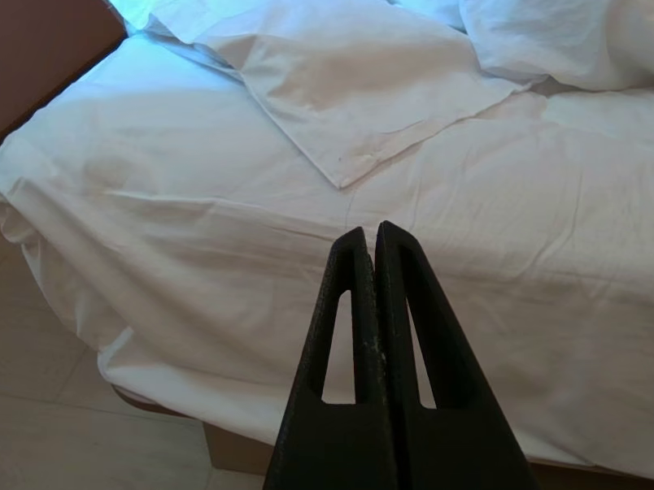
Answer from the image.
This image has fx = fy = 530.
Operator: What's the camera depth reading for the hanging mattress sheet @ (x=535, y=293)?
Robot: 17.3 in
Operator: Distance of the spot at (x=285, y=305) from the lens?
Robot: 19.2 in
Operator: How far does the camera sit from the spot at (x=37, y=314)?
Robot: 41.5 in
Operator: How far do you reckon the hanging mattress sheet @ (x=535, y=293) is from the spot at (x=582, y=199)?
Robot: 3.5 in
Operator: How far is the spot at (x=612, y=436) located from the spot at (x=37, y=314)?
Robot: 40.2 in
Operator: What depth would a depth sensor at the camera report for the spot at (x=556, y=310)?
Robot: 17.5 in
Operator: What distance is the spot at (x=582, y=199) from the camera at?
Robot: 17.7 in
